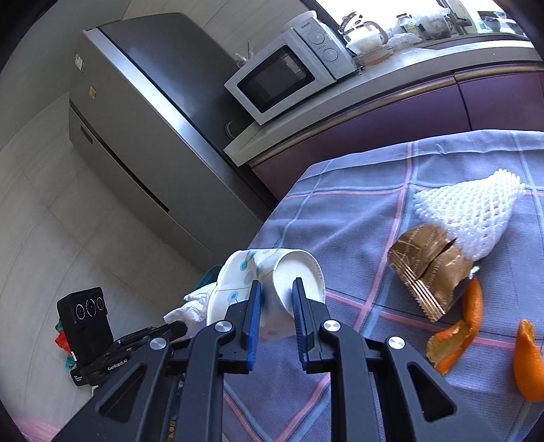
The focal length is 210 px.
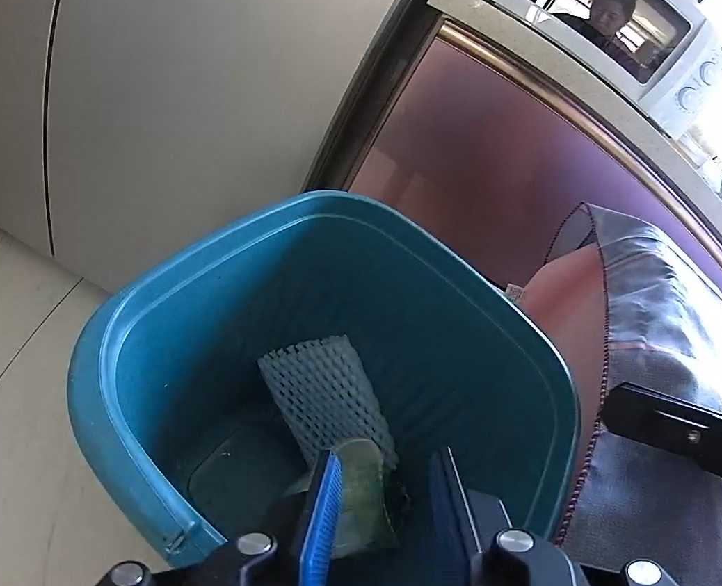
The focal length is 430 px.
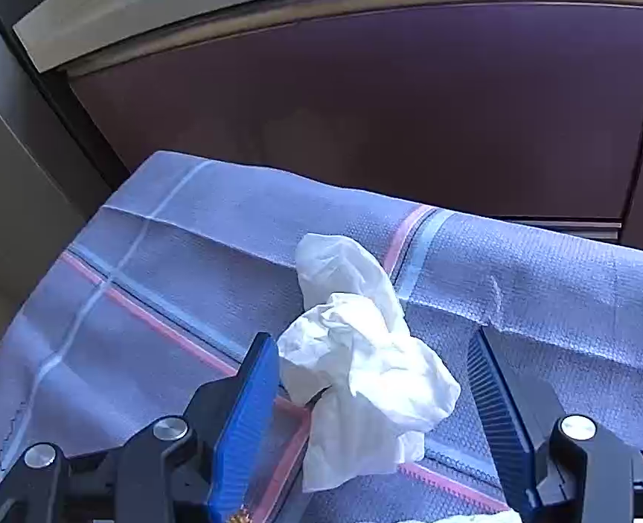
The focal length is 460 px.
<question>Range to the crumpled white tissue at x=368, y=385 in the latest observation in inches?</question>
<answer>~5.5 inches</answer>
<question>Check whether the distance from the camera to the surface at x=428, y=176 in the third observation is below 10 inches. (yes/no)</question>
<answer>no</answer>
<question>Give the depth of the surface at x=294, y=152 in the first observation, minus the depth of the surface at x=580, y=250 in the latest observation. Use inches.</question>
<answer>18.4 inches</answer>
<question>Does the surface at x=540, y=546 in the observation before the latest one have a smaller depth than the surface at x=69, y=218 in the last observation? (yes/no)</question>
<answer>yes</answer>
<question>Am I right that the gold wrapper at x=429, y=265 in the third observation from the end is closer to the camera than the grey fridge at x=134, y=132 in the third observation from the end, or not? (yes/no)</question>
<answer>yes</answer>
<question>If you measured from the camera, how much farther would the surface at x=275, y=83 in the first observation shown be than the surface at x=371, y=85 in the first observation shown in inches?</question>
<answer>~10.9 inches</answer>
